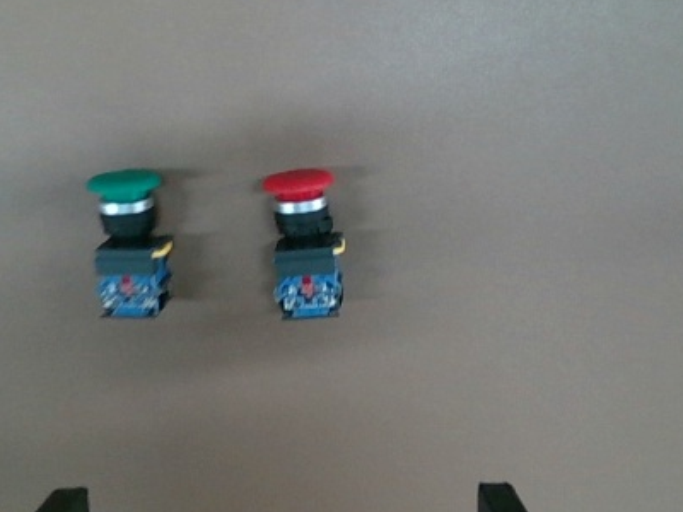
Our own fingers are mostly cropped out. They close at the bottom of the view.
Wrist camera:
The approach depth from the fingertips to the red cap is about 190 mm.
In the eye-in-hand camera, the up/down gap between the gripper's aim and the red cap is 76 mm up.
